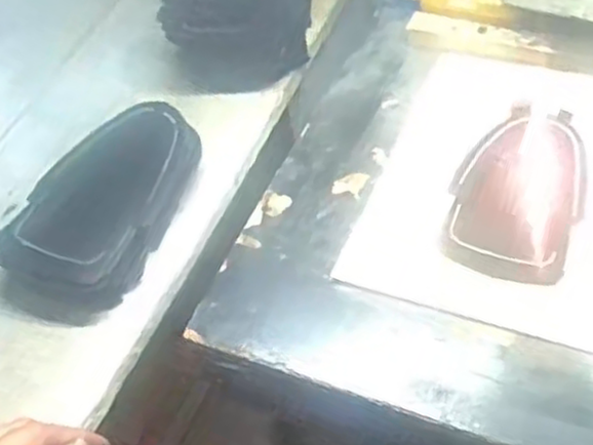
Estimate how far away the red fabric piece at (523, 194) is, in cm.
54.5
